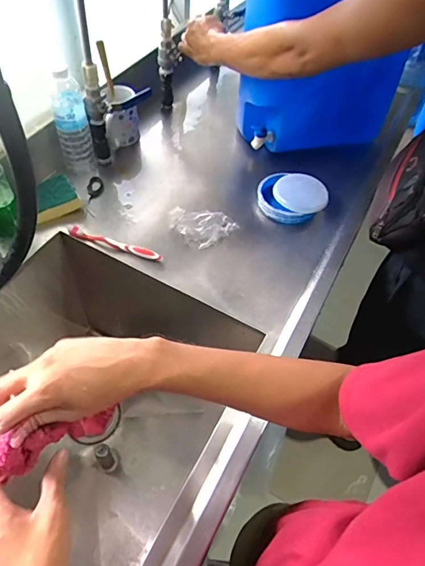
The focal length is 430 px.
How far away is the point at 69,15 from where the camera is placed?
846 millimetres

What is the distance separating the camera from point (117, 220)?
80.7cm

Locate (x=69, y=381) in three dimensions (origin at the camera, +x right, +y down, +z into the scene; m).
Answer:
(-0.122, 0.084, 0.366)

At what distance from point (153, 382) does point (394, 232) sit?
525 mm

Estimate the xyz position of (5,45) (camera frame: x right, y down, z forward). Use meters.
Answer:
(-0.439, -0.503, 0.909)

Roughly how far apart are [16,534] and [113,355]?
0.521 feet

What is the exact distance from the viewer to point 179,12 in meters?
1.107

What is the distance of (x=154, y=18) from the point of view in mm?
894

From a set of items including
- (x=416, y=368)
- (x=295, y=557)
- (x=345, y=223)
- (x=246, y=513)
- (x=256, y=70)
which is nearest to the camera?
(x=416, y=368)

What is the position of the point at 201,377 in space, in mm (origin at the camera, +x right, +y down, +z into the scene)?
(-10, 88, 399)

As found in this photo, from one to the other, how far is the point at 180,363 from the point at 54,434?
0.453 feet

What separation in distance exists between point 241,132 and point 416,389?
2.559 ft

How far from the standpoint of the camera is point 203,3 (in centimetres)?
107.3

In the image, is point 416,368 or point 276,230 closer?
point 416,368

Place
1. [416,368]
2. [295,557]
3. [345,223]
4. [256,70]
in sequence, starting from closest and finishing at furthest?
[416,368], [295,557], [256,70], [345,223]

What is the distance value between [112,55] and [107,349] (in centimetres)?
84.5

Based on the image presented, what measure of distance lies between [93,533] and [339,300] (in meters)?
1.018

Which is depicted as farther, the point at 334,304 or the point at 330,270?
the point at 334,304

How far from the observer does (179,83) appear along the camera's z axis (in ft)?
4.001

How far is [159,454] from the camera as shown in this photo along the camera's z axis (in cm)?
89.0

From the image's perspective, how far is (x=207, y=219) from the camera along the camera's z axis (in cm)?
79.7

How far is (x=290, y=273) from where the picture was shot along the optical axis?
0.764m

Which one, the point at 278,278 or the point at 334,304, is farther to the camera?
the point at 334,304
